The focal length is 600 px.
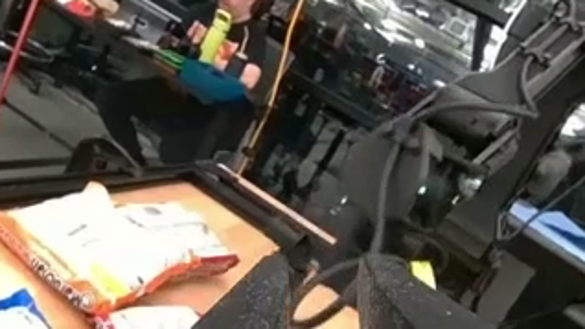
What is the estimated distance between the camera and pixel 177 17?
2409mm

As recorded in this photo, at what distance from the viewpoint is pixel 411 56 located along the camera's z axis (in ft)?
11.49

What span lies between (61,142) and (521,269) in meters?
2.32

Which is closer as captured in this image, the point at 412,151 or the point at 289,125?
the point at 412,151

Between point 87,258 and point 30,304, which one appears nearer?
point 30,304

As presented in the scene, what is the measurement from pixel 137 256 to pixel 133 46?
5.959 feet

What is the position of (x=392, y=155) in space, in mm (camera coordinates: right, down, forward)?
(72, -6, 436)

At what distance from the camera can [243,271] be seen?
0.64m

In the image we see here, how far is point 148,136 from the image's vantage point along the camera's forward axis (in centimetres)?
259.1

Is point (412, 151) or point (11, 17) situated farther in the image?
point (11, 17)

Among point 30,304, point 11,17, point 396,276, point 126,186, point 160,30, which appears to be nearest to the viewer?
point 396,276

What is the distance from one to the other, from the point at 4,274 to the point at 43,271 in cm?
2.6

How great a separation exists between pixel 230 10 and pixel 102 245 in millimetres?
2190

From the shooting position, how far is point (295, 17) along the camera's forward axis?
3.42 meters

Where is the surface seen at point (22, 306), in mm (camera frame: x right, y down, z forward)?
(-156, 82, 334)

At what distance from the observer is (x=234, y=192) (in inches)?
33.34

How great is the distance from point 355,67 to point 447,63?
52.5cm

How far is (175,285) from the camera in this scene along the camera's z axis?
528mm

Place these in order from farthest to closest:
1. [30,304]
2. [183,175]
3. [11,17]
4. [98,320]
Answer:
[11,17]
[183,175]
[98,320]
[30,304]

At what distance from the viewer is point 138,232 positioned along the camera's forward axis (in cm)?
49.3

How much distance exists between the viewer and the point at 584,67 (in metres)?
0.60

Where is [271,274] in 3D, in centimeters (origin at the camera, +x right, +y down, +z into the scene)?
(-0.4, 1.8, 9.4)

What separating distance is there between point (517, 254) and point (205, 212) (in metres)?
0.72
